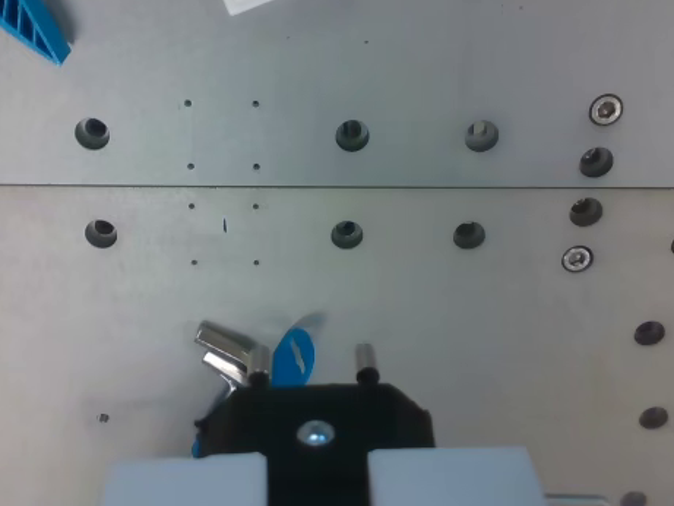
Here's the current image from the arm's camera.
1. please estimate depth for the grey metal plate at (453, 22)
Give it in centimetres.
Estimated at 45.5 cm.
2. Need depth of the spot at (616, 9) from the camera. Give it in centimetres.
Its depth is about 45.8 cm.
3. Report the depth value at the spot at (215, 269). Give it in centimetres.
The camera is 51.6 cm from the spot at (215, 269).
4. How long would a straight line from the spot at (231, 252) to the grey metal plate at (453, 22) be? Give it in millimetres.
Roughly 178 mm.
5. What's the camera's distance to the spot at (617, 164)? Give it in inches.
Its depth is about 19.6 in.
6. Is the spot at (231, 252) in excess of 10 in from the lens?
Yes.
